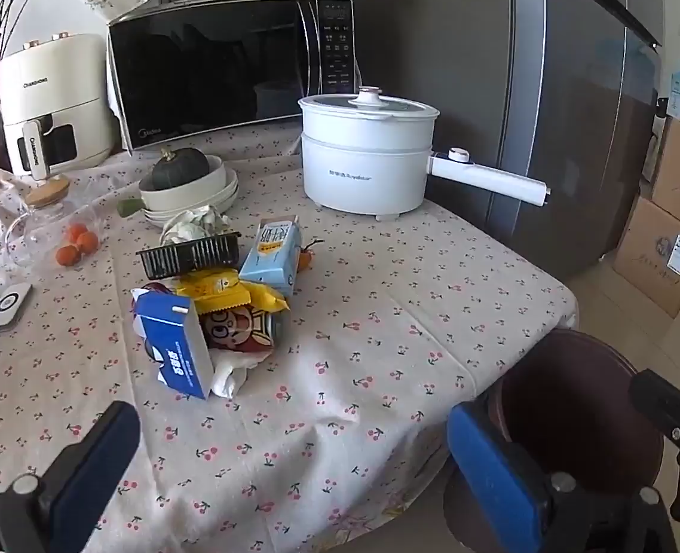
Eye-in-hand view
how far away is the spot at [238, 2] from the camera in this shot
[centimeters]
48.6 cm.
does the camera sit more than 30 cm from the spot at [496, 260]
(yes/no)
Yes.
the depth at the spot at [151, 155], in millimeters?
603 mm.
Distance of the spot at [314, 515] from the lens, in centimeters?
26.5 cm.
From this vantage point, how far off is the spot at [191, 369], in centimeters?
28.3 cm.
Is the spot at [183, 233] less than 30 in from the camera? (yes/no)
Yes.
